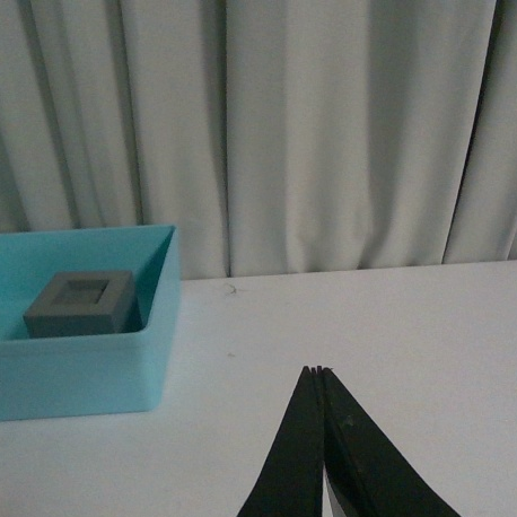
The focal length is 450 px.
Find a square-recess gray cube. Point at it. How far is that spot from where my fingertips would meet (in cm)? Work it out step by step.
Where the fingertips would meet: at (297, 377), depth ≈ 10.0 cm
Square-recess gray cube: at (79, 301), depth ≈ 48.0 cm
Forward = object depth − fingertip depth = 48.0 − 10.0 = 38.0 cm
Right of the fingertips ≈ -20.4 cm
Down from the fingertips ≈ 0.5 cm
Straight-line distance = √(forward² + right² + down²) = √(38.0² + (-20.4)² + 0.5²) = 43.1 cm
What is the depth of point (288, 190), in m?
0.594
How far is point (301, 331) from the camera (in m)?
0.560
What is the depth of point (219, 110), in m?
0.559
